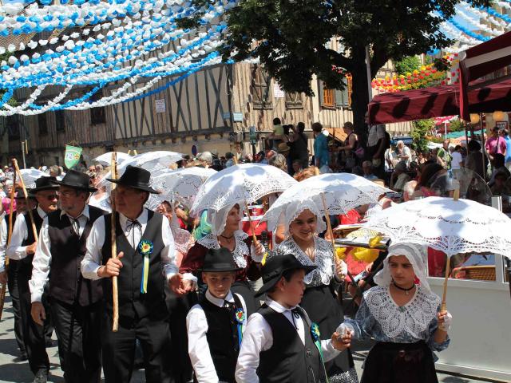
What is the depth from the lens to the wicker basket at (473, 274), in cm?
671.5
